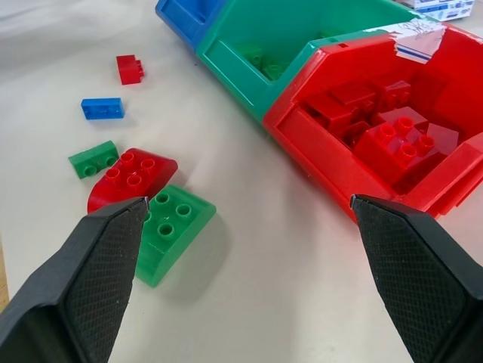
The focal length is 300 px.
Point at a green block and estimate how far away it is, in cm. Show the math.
Position in the image: (89, 162)
Endpoints: (75, 168), (117, 151)
Size in the image = √((117 - 75)² + (168 - 151)²) = 45 px
Actual size ≈ 3.1 cm
Distance = focal length · actual size / size in the image = 300 · 3.1 / 45 = 20.7 cm
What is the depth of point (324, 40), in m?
0.214
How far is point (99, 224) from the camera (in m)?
0.072
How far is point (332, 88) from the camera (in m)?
0.222
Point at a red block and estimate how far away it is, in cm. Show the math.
Position in the image: (131, 72)
Endpoints: (118, 71), (142, 67)
Size in the image = √((142 - 118)² + (71 - 67)²) = 24 px
Actual size ≈ 2.4 cm
Distance = focal length · actual size / size in the image = 300 · 2.4 / 24 = 30.0 cm
